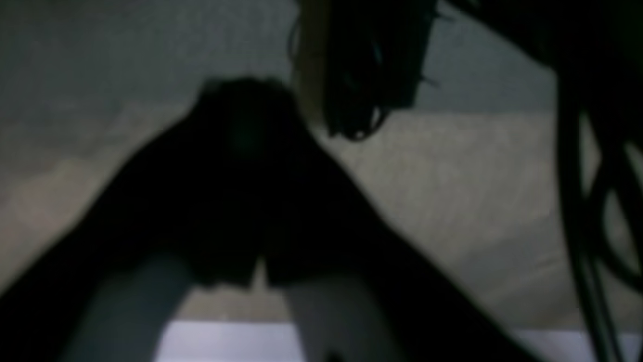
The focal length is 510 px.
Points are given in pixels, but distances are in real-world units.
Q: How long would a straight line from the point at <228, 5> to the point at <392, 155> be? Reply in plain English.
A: Straight-line distance, the point at <228, 5> to the point at <392, 155>: 33.9 cm.
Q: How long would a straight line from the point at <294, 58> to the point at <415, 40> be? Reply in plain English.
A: Straight-line distance, the point at <294, 58> to the point at <415, 40>: 16.7 cm.
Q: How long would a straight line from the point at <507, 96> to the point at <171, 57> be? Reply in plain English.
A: Straight-line distance, the point at <507, 96> to the point at <171, 57>: 47.5 cm.
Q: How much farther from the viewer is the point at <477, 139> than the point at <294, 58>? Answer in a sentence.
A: The range offset of the point at <477, 139> beyond the point at <294, 58> is 11.1 cm.
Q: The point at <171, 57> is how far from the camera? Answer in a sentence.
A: The point at <171, 57> appears at a camera distance of 66.4 cm.
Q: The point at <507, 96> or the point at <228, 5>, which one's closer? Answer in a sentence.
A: From the camera's viewpoint, the closer of the point at <228, 5> and the point at <507, 96> is the point at <228, 5>.
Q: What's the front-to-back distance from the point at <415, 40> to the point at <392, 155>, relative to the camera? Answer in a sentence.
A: The distance from the camera to the point at <392, 155> exceeds that to the point at <415, 40> by 19.7 cm.
